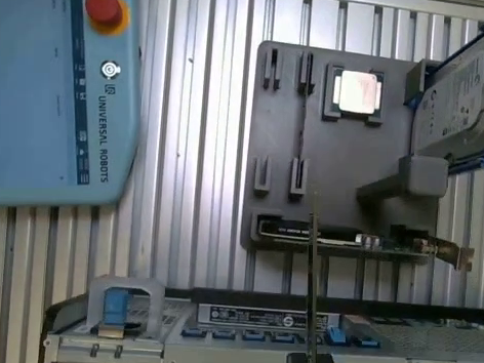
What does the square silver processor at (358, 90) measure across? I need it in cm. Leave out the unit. 5.1
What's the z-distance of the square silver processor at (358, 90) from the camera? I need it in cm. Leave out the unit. 41.4
